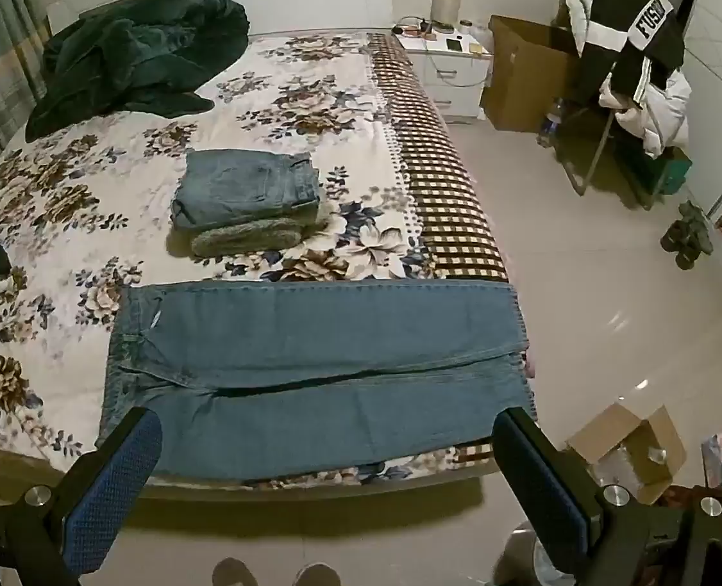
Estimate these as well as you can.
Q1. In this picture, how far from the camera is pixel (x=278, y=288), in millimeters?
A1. Estimated at 797 mm.

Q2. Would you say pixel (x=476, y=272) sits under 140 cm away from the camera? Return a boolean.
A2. True

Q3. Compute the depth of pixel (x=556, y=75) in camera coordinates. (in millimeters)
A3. About 1718 mm.

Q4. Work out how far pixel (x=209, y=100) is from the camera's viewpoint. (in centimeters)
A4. The depth is 126.3 cm.

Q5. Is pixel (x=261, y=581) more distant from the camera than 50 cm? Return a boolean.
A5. True

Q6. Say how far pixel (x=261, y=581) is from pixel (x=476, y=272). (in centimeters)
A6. My estimate is 100.6 cm.

